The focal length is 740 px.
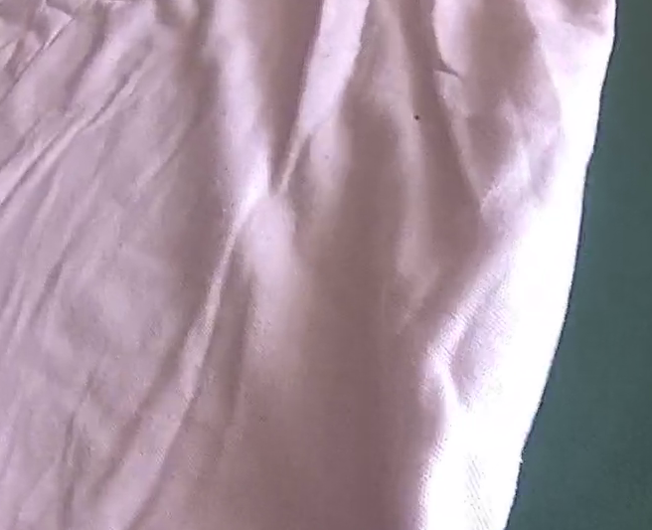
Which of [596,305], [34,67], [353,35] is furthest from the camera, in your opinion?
[34,67]

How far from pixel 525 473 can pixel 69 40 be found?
367mm

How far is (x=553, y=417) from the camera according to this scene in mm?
180

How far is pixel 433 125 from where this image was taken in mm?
252

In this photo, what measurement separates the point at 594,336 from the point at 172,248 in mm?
146

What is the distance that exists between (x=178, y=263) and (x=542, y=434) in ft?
0.449

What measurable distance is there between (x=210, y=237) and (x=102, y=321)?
47 mm

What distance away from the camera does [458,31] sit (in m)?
0.288

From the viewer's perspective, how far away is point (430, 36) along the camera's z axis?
0.290 m

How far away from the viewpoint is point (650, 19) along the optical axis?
0.274 m

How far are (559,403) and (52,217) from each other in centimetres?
22.0

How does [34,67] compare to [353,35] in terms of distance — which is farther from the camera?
[34,67]

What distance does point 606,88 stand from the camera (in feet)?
0.832

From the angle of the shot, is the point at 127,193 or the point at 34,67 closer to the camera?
the point at 127,193

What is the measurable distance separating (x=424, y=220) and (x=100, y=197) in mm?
145

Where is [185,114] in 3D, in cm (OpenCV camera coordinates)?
(-6.1, -6.6, 31.3)

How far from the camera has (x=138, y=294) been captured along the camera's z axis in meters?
0.250

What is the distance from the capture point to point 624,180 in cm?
22.3

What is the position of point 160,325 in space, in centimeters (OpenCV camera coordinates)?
(-5.4, 1.8, 23.7)

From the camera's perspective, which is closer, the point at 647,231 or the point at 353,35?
the point at 647,231

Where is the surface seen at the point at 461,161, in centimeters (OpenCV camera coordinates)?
(4.3, -3.4, 23.3)

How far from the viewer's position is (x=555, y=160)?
0.223 metres

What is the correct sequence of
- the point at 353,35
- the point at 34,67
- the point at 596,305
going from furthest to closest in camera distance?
the point at 34,67, the point at 353,35, the point at 596,305
